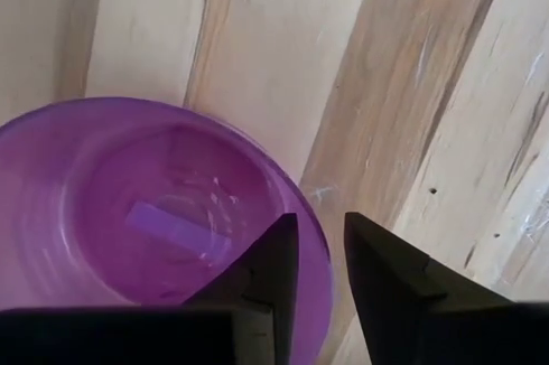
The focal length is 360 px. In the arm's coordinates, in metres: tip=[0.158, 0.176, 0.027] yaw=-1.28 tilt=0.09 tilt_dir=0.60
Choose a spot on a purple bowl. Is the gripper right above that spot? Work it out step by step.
Purple bowl: at (99, 169)
Going straight down, the gripper lands at: (317, 182)
Gap right in the picture ≈ -0.086 m
Gap up in the picture ≈ 0.007 m
Picture right, in the arm's axes = (cos(yaw), sin(yaw)) = (cos(-1.28), sin(-1.28)) = (0.287, -0.958)
Picture up, in the arm's axes = (-sin(yaw), cos(yaw)) = (0.958, 0.287)
Move = gap right * picture right + gap up * picture up = -0.086 * (0.287, -0.958) + 0.007 * (0.958, 0.287) = (-0.018, 0.084) m
Target = tip + move = (0.158, 0.176) + (-0.018, 0.084) = (0.140, 0.260) m
Distance to move = sqrt((-0.018)^2 + 0.084^2) = 0.086 m
Lined up (within 0.02 m)? 0.086 >= 0.02, so no
